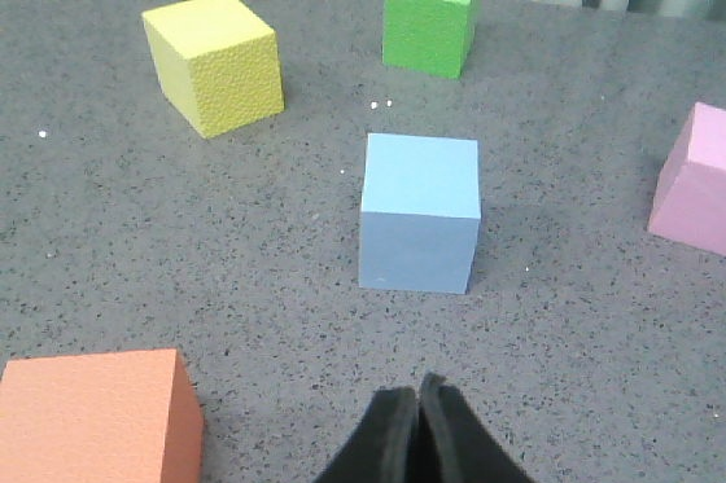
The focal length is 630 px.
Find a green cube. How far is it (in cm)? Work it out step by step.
Pixel: (428, 33)
Opposite edges: (383, 39), (472, 39)
Size in pixels = 472 - 383 = 89 px
Real size ≈ 6.6 cm
Distance from the camera = focal length · real size / size in pixels = 630 · 6.6 / 89 = 46.7 cm
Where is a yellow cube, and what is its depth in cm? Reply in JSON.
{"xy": [214, 64], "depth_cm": 38.4}
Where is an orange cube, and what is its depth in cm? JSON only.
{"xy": [92, 453], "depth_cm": 21.8}
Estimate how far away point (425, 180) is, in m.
0.32
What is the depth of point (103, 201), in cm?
37.5
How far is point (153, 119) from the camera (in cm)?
42.5
